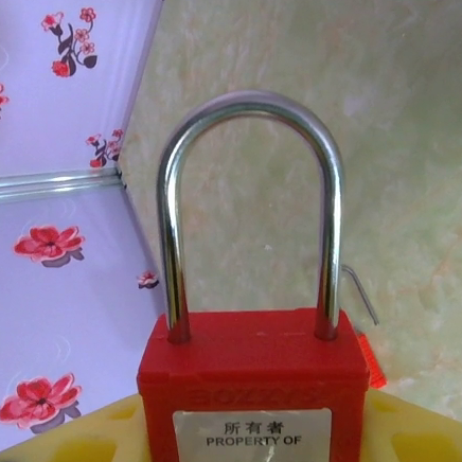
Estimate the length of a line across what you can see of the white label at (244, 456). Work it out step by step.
Real size ≈ 2.7 cm
Endpoints: (179, 456), (329, 456)
Size in the image = 329 - 179 = 150 px
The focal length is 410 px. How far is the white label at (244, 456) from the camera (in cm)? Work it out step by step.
Depth = focal length × real size / size in the image = 410 × 2.7 / 150 = 7.4 cm
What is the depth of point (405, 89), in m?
0.275
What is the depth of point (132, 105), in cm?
68.1
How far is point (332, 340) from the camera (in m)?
0.078
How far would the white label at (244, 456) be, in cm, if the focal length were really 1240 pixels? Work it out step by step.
Depth = focal length × real size / size in the image = 1240 × 2.7 / 150 = 22.3 cm
